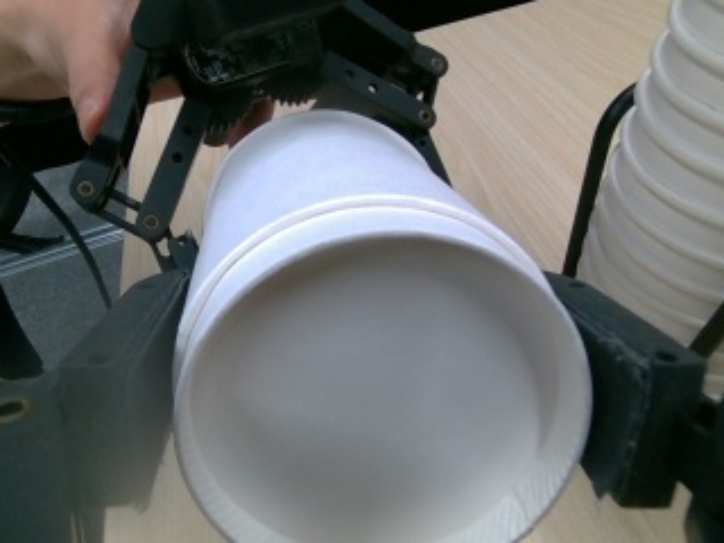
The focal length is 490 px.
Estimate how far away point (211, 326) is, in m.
0.069
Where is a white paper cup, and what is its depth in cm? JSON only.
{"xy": [381, 419], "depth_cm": 7.8}
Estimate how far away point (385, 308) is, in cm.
7.2
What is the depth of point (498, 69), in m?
0.448
